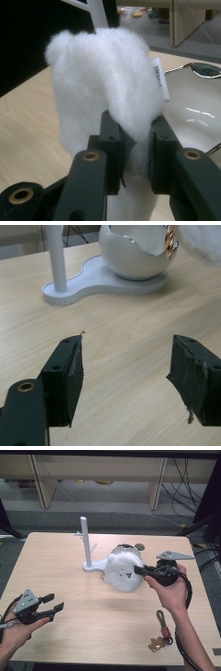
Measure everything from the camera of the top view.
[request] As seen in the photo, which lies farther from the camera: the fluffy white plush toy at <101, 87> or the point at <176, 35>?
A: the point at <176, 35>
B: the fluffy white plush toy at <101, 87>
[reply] A
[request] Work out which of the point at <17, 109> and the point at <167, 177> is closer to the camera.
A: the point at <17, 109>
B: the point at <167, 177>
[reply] B
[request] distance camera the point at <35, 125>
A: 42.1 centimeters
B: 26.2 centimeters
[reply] A
